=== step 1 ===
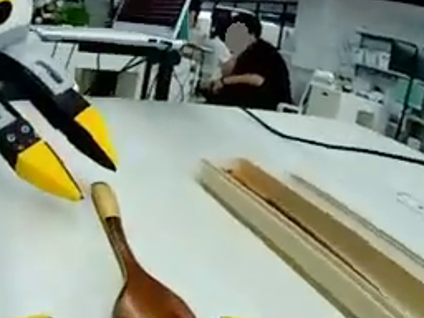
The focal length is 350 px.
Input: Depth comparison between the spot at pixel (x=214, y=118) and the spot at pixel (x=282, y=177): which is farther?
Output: The spot at pixel (x=214, y=118)
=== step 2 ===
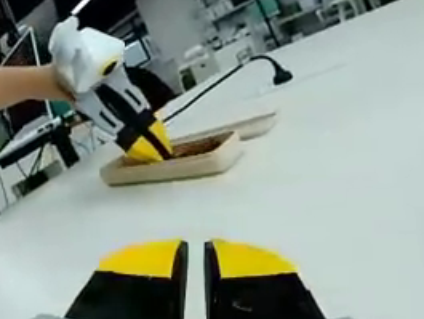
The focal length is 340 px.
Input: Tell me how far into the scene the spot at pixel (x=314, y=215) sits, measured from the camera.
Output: Around 0.198 m
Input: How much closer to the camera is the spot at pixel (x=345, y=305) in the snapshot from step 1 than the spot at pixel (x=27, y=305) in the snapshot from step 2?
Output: 0.043 m
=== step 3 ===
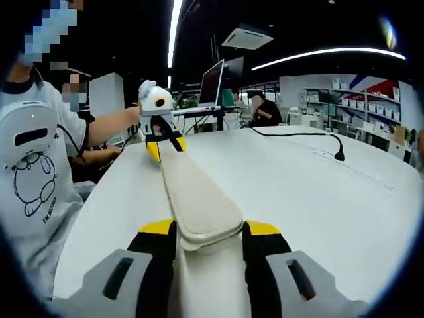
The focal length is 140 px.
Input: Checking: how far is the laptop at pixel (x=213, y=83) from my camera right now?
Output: Around 0.650 m
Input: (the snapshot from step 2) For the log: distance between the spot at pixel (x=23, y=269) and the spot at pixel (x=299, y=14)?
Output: Around 5.100 m
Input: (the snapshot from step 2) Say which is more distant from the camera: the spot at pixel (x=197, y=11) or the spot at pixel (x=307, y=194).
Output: The spot at pixel (x=197, y=11)
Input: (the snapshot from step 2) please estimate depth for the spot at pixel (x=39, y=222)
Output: Around 0.451 m
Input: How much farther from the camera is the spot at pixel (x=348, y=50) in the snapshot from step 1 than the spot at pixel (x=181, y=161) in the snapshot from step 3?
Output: 4.878 m
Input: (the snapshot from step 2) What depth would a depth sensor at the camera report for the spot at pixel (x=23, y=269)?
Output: Around 0.303 m
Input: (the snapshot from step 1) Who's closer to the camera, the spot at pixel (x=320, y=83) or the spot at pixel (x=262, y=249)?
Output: The spot at pixel (x=262, y=249)
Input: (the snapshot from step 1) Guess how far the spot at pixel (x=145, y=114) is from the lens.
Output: Around 0.541 m
